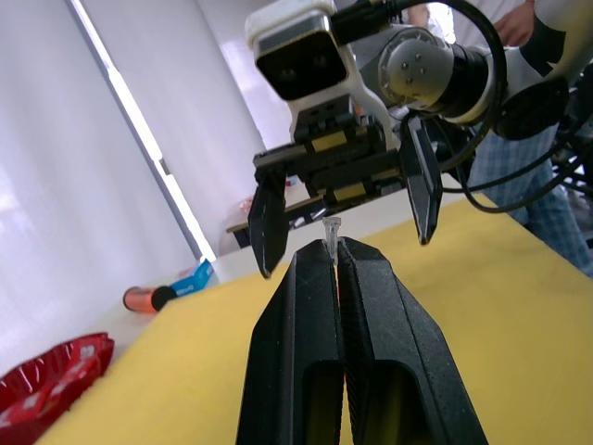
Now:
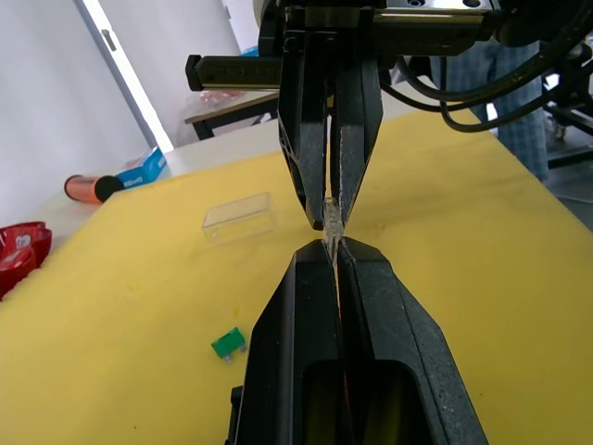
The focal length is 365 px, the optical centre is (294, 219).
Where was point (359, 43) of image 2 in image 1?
moved
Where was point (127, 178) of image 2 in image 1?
[179, 287]
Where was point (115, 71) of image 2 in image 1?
[166, 193]
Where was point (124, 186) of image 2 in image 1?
[177, 295]
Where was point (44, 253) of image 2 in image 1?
[107, 362]
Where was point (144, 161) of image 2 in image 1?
[195, 271]
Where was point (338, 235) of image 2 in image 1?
on the gripper
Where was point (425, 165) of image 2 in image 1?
[458, 255]
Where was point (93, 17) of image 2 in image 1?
[150, 151]
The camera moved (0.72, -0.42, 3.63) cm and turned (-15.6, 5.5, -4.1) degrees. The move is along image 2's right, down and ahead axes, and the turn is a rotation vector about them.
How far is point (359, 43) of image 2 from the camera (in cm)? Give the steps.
In image 1: it moved, so can't triangulate
Depth by eye ≈ 13.2 cm
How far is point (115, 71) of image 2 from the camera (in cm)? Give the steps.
In image 1: (166, 193)
Lens distortion: small
Without the rotation = (166, 193) rotated by (15.6, -5.5, 4.1) degrees = (121, 73)
Disparity in x = 121 − 115 = 6 px, too small to triangulate
Depth by eye ≈ 111.9 cm
